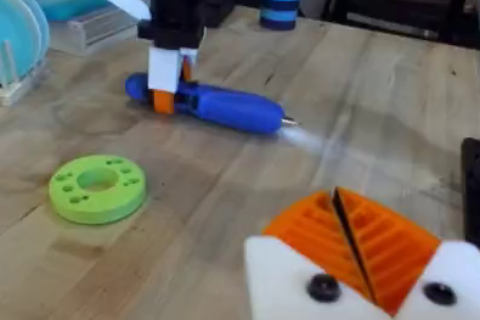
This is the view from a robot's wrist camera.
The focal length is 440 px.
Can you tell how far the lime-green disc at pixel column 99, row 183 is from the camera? About 44 cm from the camera.
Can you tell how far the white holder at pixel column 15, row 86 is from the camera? About 58 cm from the camera.
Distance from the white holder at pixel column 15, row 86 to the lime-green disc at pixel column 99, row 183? About 24 cm.
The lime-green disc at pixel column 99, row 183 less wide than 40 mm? No.
